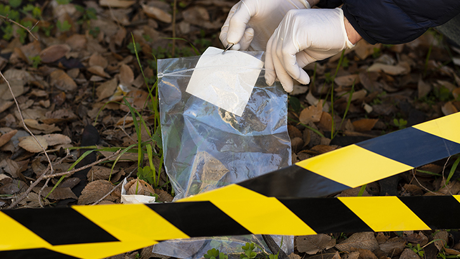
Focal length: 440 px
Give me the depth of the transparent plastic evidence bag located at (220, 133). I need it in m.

Depth: 0.591 m.

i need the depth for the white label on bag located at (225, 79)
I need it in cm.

Roughly 59.4 cm.

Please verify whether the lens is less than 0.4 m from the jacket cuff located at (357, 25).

nope

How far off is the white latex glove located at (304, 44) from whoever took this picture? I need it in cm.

It's roughly 59.0 cm from the lens.

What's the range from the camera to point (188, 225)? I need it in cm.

45.5 cm from the camera.

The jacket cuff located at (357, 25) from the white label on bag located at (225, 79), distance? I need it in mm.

About 196 mm apart.

